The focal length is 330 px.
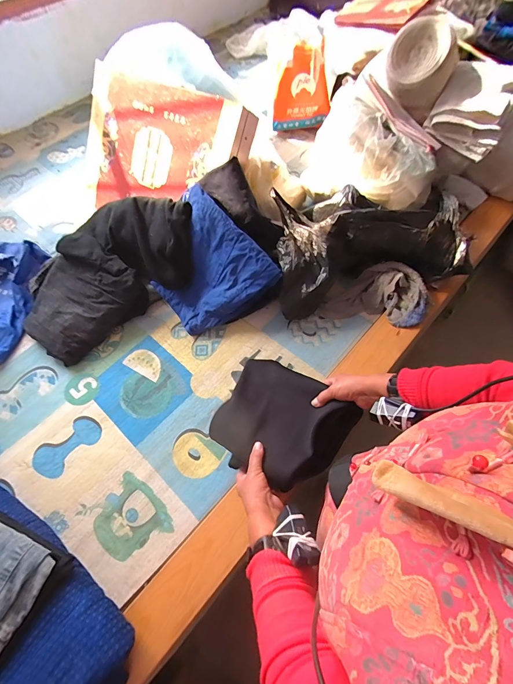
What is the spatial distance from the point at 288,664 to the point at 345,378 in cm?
40.5

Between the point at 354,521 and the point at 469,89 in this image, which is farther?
the point at 469,89

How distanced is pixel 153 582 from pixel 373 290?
0.771m

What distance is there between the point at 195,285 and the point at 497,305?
1.523 m

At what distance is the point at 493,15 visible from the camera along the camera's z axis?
1.340 m

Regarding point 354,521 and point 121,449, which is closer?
point 354,521

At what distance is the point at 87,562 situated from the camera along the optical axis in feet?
1.965

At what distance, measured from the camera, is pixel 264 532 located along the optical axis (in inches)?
17.82

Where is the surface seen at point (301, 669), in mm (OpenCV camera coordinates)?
(41, 297, 296)

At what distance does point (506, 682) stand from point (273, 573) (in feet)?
0.891

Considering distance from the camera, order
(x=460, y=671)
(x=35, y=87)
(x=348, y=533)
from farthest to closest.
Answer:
1. (x=35, y=87)
2. (x=348, y=533)
3. (x=460, y=671)

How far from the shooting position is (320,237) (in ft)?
2.546

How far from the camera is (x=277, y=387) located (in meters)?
0.669

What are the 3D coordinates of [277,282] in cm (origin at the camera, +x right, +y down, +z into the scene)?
(4.8, -14.1, 76.7)

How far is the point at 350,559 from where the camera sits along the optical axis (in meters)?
0.272

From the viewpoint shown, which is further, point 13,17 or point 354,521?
point 13,17

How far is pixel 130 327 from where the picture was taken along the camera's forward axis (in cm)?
86.2

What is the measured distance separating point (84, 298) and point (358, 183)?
80.0cm

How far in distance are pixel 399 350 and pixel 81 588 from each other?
0.766 m

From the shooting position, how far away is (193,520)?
62.8 cm

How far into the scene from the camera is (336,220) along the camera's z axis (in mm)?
777

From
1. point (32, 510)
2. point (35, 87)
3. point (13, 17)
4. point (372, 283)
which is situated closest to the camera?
point (32, 510)

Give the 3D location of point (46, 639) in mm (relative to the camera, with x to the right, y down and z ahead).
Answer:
(-307, 436, 477)
